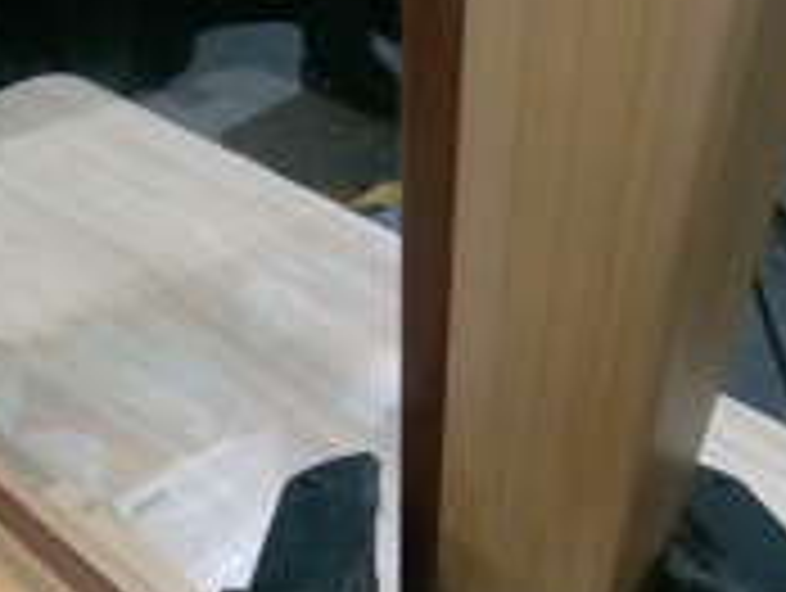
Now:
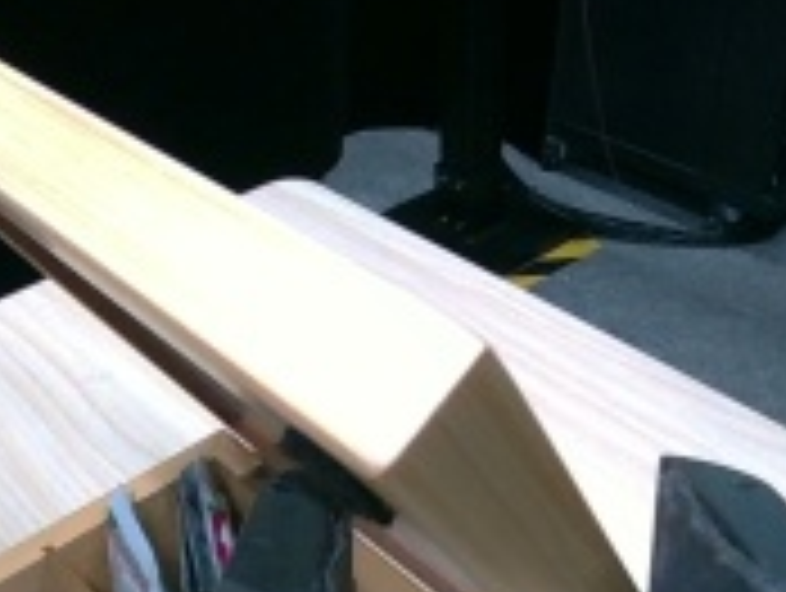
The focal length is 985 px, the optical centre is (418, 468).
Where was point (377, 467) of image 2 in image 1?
moved
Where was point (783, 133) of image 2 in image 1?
hidden
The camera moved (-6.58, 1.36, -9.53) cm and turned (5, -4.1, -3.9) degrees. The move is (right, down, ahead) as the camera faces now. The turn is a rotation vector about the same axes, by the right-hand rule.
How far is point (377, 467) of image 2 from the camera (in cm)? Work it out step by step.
Same point in image 1: it moved, so can't triangulate
Depth by eye ≈ 6.7 cm
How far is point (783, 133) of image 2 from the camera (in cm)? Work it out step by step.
Same point in image 1: hidden, so can't triangulate
Depth by eye ≈ 163.3 cm
